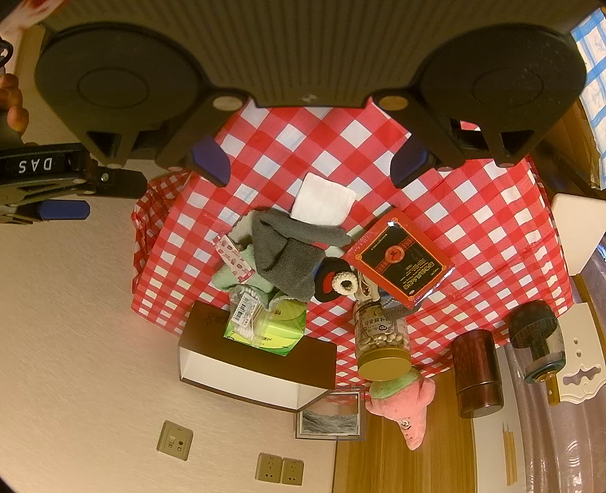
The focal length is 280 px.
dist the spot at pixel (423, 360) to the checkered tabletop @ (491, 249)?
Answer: about 387 millimetres
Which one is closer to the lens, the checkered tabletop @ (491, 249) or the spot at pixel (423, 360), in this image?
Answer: the checkered tabletop @ (491, 249)
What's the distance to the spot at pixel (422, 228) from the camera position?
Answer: about 393 millimetres
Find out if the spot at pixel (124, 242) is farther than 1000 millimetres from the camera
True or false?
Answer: false
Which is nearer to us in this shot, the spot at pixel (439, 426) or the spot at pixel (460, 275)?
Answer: the spot at pixel (460, 275)
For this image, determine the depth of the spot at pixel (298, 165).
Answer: about 346 millimetres
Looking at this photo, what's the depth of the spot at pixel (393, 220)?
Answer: about 379 millimetres
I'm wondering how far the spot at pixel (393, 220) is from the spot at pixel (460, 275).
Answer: about 185 millimetres
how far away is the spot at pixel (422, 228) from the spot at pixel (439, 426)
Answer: about 588 millimetres
